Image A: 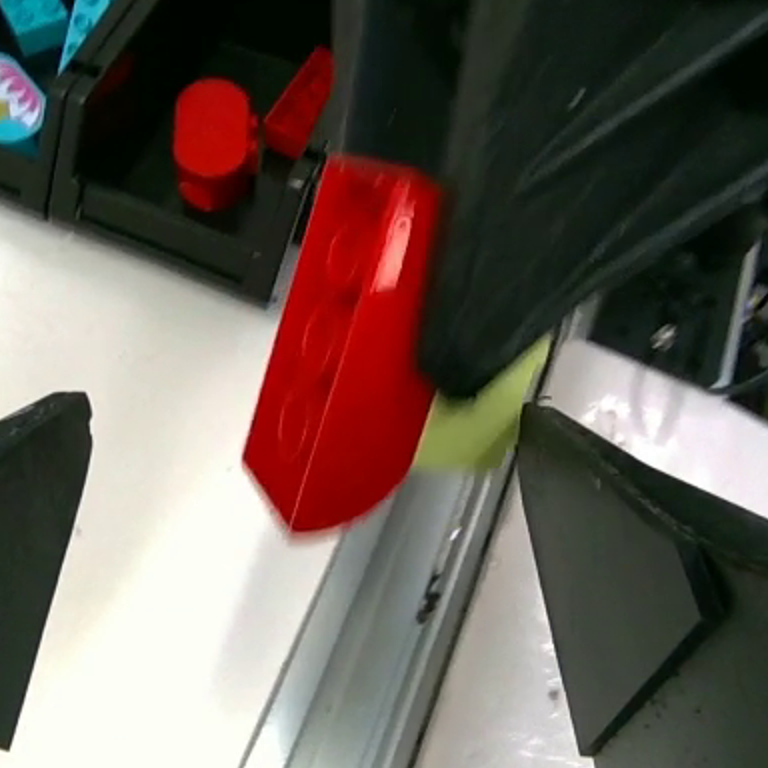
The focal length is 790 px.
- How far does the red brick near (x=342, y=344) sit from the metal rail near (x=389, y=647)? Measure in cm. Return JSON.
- {"estimate_cm": 26.6}
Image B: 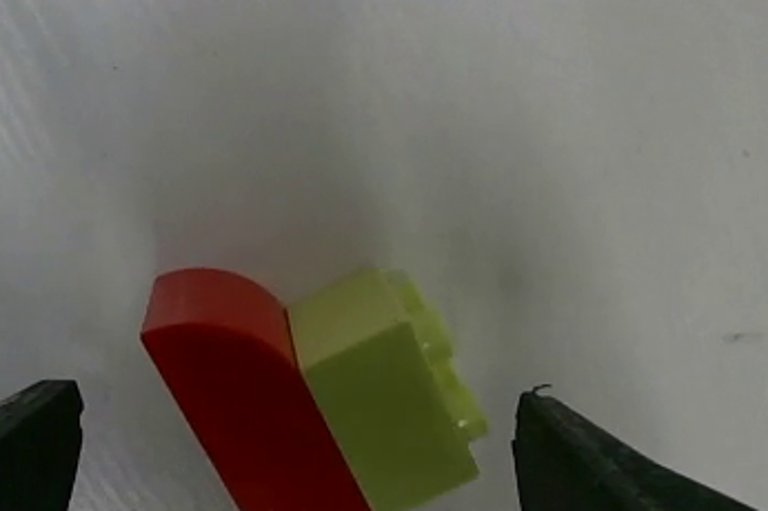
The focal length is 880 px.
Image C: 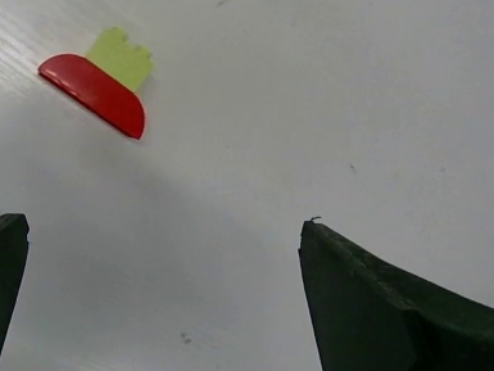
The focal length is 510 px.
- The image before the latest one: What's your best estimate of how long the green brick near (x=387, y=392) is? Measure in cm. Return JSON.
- {"estimate_cm": 4.3}
